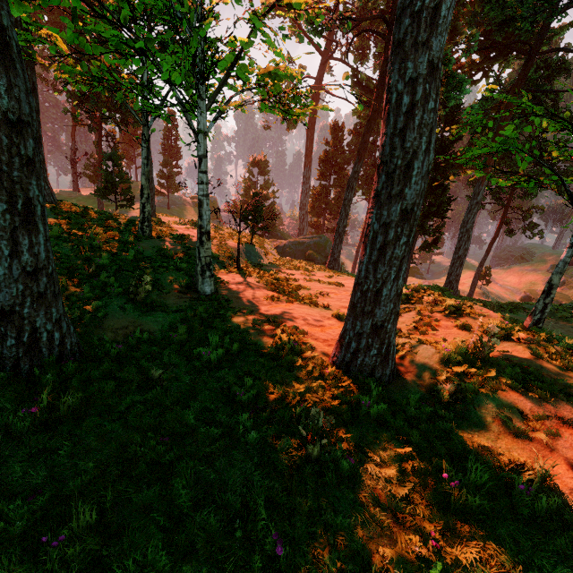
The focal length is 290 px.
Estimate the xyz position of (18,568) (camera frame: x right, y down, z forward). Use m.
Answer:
(-2.45, 2.57, 2.62)

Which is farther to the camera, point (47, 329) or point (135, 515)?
point (47, 329)

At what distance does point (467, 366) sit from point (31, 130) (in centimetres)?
853

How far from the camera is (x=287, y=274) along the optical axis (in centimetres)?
1591

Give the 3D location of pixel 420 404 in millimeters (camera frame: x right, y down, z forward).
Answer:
(2365, 2080, 5062)

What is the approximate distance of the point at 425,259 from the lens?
239ft

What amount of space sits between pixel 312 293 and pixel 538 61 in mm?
33095

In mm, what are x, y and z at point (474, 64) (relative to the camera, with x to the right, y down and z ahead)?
(21317, -25064, 32406)

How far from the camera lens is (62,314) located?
208 inches

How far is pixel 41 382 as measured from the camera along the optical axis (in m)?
4.79

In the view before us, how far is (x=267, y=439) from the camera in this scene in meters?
4.17

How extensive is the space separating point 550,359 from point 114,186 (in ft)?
99.9

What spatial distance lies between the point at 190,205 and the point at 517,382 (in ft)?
202

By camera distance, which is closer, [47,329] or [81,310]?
[47,329]

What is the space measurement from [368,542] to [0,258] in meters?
6.27

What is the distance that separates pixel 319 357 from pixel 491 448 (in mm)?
3331

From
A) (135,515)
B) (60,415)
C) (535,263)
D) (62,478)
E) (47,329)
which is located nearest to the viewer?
(135,515)

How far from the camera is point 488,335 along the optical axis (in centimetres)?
603

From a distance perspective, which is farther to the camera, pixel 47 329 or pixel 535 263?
pixel 535 263

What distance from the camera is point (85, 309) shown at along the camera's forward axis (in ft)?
23.2

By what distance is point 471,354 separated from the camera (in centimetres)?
603

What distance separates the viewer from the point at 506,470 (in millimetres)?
4000

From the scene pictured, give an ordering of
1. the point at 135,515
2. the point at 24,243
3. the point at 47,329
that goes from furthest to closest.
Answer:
1. the point at 47,329
2. the point at 24,243
3. the point at 135,515
